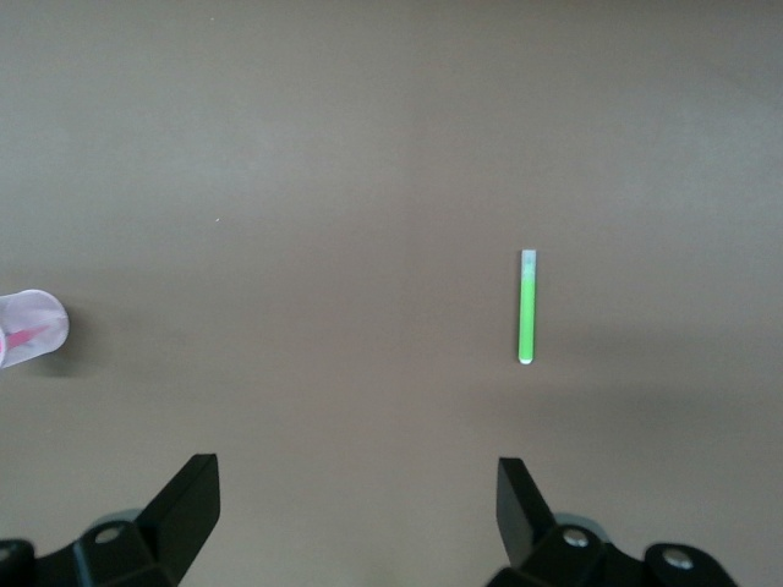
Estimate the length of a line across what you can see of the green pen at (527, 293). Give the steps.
Physical size ≈ 13.3 cm
Opposite edges: (526, 363), (528, 250)
Apparent size = √((528 - 526)² + (363 - 250)²) = 113 px
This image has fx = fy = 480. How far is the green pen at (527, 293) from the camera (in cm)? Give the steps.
Distance = focal length · physical size / apparent size = 480 · 13.3 / 113 = 56.5 cm
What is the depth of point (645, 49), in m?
0.502
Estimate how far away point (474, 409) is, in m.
0.574
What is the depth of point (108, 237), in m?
0.573
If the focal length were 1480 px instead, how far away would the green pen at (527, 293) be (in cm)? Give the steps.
Distance = focal length · physical size / apparent size = 1480 · 13.3 / 113 = 174.2 cm
